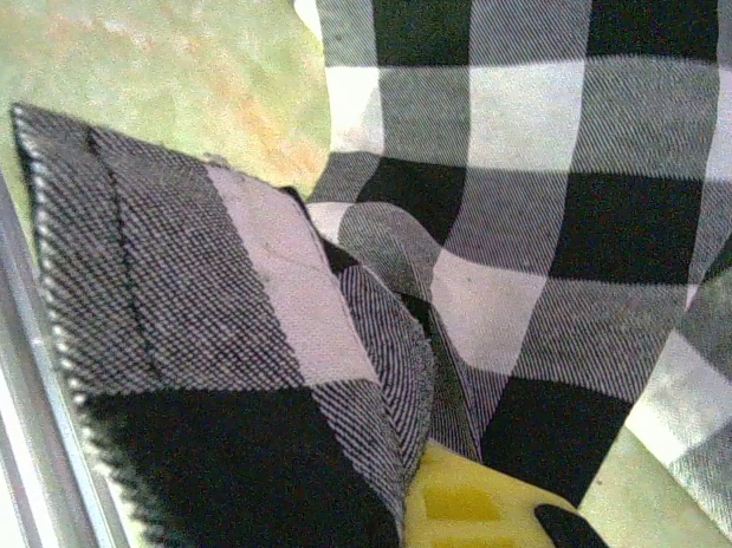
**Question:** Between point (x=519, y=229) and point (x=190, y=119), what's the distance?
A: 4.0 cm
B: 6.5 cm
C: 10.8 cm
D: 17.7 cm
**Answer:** D

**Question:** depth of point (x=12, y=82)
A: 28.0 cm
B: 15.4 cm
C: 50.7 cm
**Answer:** A

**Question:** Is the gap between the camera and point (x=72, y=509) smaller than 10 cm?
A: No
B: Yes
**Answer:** A

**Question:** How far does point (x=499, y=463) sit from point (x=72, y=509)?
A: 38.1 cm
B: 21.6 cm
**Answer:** B

